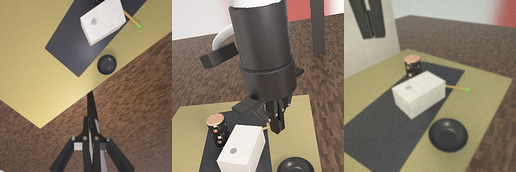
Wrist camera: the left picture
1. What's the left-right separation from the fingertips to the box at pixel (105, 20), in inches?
right by 3.1 in
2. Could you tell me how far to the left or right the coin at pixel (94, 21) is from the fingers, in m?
right by 0.031 m
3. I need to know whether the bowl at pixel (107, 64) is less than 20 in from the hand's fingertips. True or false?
true
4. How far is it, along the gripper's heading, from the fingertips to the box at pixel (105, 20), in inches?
10.2 in
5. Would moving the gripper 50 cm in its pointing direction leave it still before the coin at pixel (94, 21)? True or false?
false
